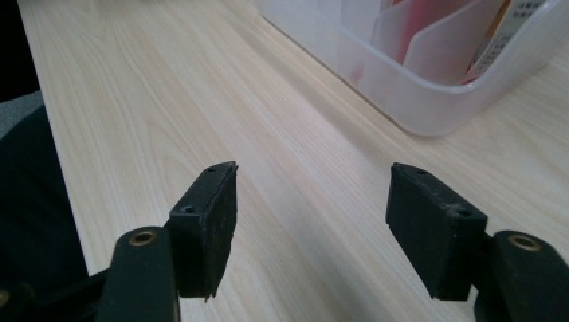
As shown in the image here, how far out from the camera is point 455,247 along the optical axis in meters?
0.069

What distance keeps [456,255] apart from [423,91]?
0.097 m

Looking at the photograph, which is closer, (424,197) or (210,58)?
(424,197)

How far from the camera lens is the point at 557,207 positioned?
150 mm

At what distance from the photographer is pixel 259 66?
0.238 metres

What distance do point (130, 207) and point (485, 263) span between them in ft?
0.614

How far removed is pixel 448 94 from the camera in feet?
0.442

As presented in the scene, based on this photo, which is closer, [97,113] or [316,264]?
[316,264]

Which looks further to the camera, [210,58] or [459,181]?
[210,58]

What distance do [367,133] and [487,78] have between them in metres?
0.073

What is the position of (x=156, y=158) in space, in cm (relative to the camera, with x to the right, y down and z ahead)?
(-8.9, -0.2, 20.3)

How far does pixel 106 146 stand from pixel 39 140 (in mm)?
116

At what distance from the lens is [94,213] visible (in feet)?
0.613

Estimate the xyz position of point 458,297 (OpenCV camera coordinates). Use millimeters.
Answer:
(44, 34, 72)

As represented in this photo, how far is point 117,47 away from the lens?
0.281 m

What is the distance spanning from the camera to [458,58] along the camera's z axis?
0.168 meters

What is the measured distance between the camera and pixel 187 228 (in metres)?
0.068

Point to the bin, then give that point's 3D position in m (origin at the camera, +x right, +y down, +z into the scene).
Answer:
(418, 101), at (0.070, -0.032, 0.151)
